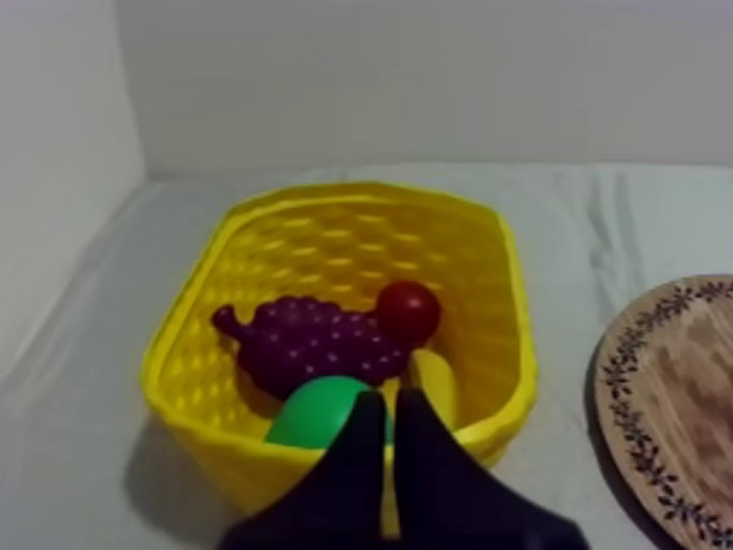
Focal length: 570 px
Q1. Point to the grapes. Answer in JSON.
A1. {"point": [309, 340]}

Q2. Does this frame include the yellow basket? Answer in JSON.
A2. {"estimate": true}

